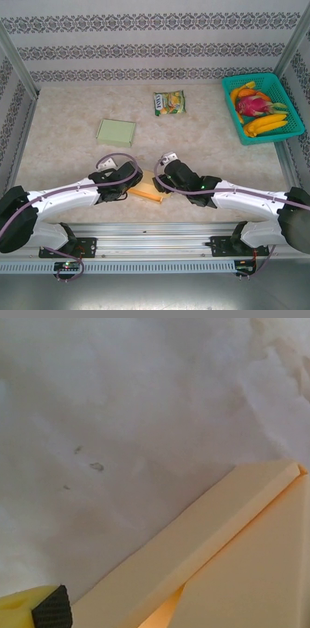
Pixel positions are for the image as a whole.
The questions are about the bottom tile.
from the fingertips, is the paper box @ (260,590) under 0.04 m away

Yes.

